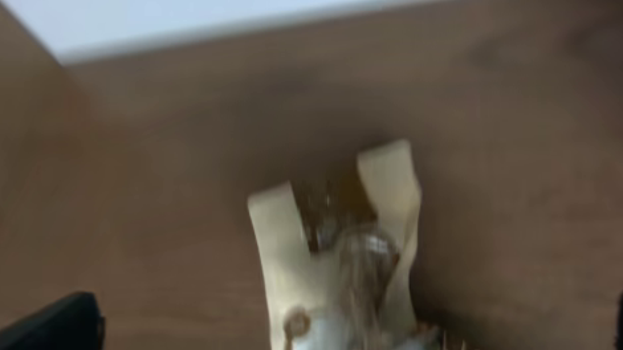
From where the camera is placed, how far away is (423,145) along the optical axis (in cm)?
39.4

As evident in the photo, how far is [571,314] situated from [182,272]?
0.307 metres

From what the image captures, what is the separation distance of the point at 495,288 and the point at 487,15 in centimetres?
28.6

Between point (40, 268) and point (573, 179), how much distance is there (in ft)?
1.597

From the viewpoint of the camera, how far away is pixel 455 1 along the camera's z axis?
1.536ft

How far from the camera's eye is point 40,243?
16.67 inches

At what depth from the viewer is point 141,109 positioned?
0.484m

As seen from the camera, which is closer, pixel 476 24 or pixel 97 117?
pixel 476 24

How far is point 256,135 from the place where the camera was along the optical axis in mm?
435

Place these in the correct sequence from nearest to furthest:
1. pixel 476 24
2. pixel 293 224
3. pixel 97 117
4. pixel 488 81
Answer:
1. pixel 293 224
2. pixel 488 81
3. pixel 476 24
4. pixel 97 117

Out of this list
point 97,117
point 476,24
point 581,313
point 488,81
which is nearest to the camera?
point 581,313

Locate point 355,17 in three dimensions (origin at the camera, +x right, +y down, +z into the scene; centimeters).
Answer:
(5.0, -17.8, 48.5)

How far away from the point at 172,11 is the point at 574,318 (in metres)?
0.503

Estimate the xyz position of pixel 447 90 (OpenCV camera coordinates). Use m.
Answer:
(0.130, -0.081, 0.416)

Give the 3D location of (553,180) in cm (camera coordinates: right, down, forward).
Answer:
(19.7, 0.5, 35.5)

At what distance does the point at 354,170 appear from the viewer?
1.294 feet

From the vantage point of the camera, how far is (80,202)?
0.438m

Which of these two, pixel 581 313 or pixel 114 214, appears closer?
pixel 581 313

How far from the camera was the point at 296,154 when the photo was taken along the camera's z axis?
1.363 feet

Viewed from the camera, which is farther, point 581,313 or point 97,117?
point 97,117

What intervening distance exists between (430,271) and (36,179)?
42.1 cm

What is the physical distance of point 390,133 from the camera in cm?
40.6

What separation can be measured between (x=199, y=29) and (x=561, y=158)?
1.380ft
